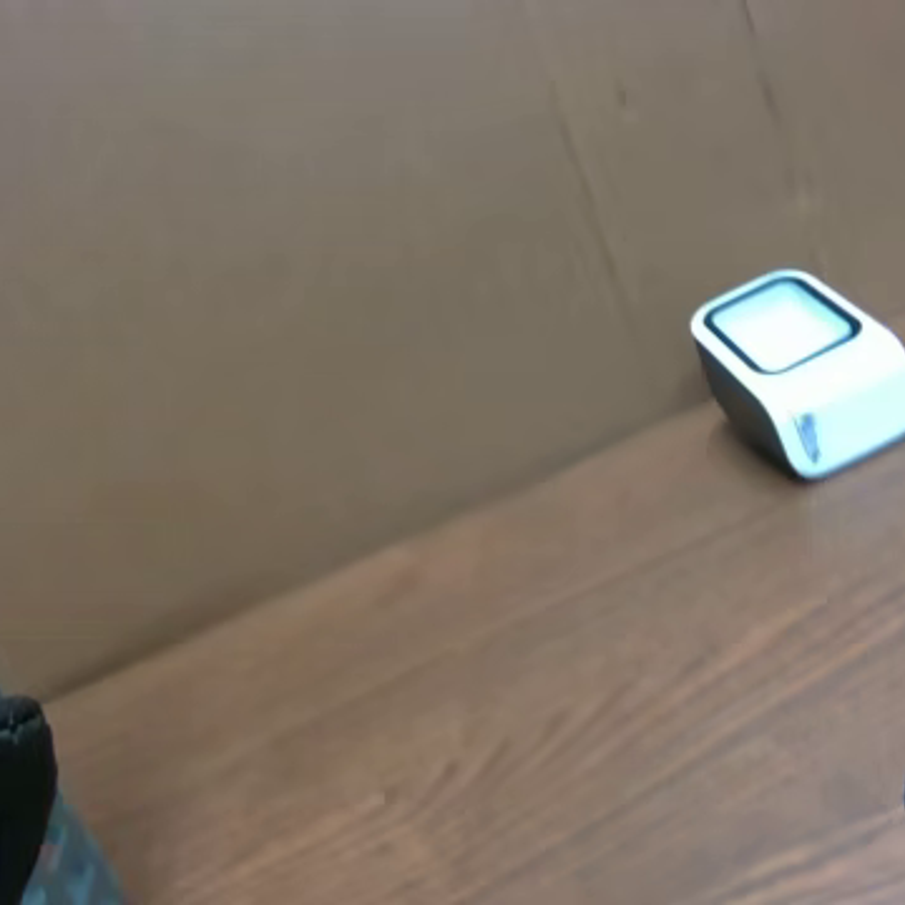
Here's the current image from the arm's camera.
Robot, how far forward along the tool axis is the white barcode scanner from your fingertips in metres? Number only.
0.388

Left/right offset of the white barcode scanner with respect to the end effector in metres? Number only. Use signs: + is left.
-0.201

